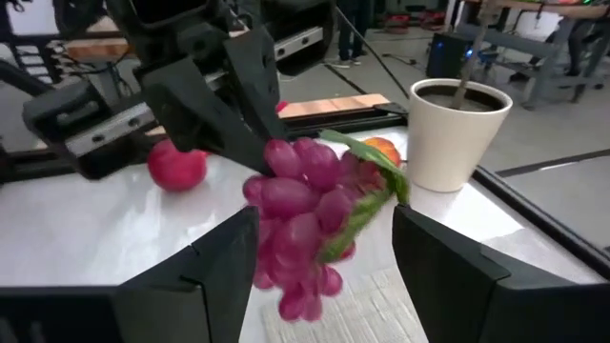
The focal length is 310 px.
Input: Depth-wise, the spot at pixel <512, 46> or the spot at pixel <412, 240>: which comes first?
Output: spot at pixel <412, 240>
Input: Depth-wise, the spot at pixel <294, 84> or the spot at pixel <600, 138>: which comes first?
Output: spot at pixel <600, 138>
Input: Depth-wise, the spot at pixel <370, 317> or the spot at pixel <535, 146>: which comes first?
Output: spot at pixel <370, 317>
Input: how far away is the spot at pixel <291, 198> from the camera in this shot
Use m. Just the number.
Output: 0.13
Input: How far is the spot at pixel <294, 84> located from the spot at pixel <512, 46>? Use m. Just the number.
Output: 2.11
